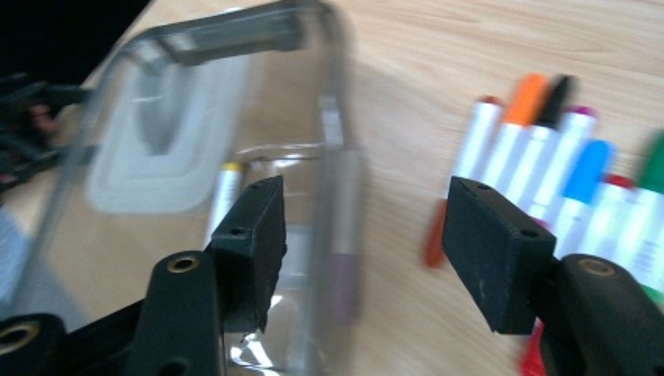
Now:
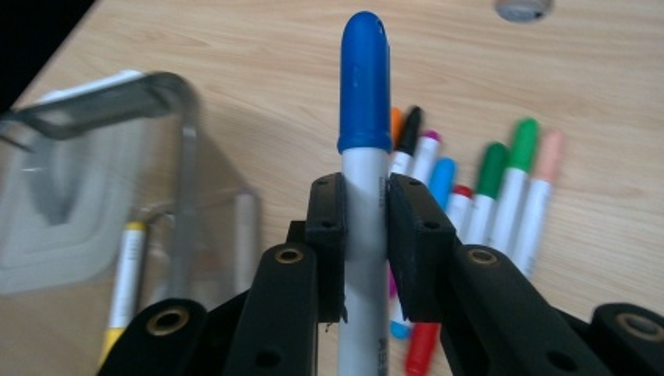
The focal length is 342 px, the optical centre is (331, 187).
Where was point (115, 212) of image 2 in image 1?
[212, 150]
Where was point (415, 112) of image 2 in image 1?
[564, 82]
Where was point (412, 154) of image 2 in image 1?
[558, 131]
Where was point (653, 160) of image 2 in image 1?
out of view
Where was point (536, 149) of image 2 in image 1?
out of view
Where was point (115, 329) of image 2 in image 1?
hidden
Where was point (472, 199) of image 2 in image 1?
[632, 193]
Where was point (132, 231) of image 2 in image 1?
[229, 171]
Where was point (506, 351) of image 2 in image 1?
on the gripper
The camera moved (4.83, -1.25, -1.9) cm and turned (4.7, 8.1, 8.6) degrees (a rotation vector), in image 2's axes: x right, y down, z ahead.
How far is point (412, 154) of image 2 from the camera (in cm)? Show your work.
Match in image 1: (558, 131)
Lens distortion: small
Without the rotation = (558, 131) rotated by (-4.7, -8.1, -8.6) degrees = (484, 136)
Disparity in x = 484 - 412 = 72 px
Pixels from centre = 484 - 331 = 153 px
Depth = (focal length * move right - pixels from centre * move ahead) / disparity = (342 * 4.83 - 153 * (-1.9)) / 72 = (1651.86 - (-290.7)) / 72 = 1942.56 / 72 = 27.0 cm
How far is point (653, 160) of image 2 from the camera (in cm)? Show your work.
Match in image 1: out of view, so can't triangulate
Depth by eye: about 23.9 cm
